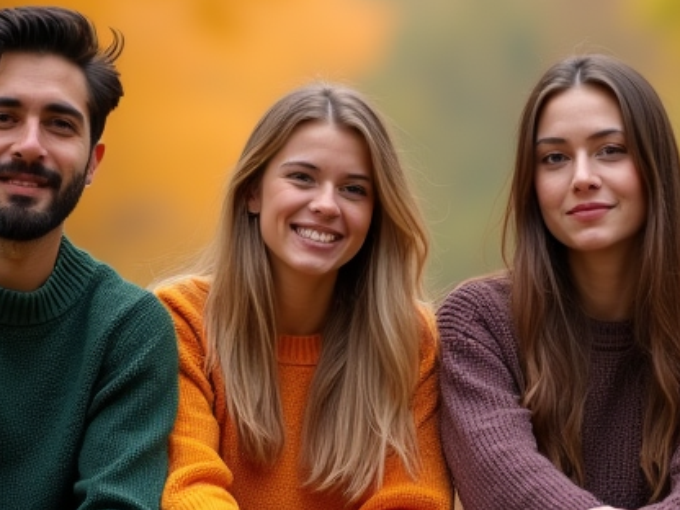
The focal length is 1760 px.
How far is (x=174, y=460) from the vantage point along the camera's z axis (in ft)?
12.3

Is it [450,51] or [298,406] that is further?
[450,51]

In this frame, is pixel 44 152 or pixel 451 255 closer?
pixel 44 152

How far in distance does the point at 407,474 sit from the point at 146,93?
16.4 m

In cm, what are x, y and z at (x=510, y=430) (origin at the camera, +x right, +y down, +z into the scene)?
(36, 37, 369)

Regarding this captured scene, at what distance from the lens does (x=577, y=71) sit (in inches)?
157

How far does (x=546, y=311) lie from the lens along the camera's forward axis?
3922mm

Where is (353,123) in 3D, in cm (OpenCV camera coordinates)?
(3, -30, 403)

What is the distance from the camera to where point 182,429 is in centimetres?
379

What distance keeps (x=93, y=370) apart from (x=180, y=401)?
0.23 metres

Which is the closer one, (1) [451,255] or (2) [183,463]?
(2) [183,463]

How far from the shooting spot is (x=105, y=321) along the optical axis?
3721 millimetres

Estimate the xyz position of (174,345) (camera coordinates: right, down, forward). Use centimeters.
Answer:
(-35, 19, 378)

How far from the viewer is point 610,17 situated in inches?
1272

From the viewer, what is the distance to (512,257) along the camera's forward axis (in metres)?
4.13

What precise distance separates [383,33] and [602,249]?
19.9m

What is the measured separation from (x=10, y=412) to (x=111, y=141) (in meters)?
16.8

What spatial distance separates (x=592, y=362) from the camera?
392 cm

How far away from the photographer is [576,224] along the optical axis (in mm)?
3887

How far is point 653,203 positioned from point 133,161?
17.0 metres

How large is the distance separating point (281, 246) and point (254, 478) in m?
0.52
